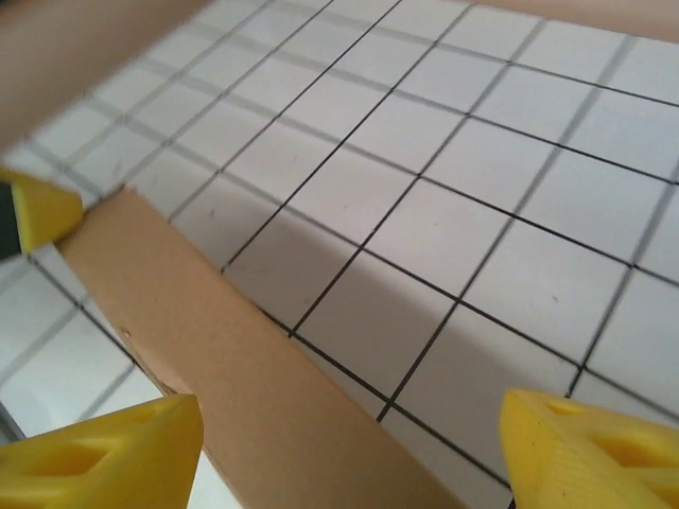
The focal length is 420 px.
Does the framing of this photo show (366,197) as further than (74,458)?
Yes

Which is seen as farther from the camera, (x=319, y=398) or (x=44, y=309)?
(x=44, y=309)

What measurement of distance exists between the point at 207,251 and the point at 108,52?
463mm

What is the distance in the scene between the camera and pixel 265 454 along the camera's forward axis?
5.95 inches

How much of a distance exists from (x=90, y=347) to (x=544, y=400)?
15.97 inches

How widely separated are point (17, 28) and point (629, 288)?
78.2 cm

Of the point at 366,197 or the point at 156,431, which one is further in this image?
the point at 366,197

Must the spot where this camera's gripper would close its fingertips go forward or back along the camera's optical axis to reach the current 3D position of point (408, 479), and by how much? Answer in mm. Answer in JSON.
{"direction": "forward", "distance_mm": 49}

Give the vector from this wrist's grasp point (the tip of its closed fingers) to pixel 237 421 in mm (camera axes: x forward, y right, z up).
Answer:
(65, -41, -27)

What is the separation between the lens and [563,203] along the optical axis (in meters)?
0.38

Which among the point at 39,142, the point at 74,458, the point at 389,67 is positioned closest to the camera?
the point at 74,458

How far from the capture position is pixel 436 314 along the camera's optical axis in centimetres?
34.2

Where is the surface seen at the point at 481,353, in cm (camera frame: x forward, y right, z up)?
(31.9, 10.8, -7.2)

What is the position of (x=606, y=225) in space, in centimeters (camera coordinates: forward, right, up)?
(35.6, 22.9, 2.9)

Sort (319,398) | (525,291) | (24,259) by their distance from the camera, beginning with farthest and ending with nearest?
(24,259), (525,291), (319,398)

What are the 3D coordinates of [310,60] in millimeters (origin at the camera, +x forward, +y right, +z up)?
(556, -38, 264)

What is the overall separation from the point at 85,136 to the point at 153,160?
13.5cm

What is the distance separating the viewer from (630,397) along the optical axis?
0.29 m

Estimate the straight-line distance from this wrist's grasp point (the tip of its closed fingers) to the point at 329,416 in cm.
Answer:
6.9

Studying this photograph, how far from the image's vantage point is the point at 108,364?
14.51 inches

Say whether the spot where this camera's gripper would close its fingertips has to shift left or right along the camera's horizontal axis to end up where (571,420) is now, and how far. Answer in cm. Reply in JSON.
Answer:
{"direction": "right", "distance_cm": 3.8}

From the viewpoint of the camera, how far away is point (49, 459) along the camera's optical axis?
0.07m

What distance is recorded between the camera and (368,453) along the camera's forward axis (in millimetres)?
148

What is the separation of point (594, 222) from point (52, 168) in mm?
620

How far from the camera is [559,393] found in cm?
29.4

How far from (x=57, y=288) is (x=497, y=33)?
58.3 centimetres

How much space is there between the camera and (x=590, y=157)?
1.299 feet
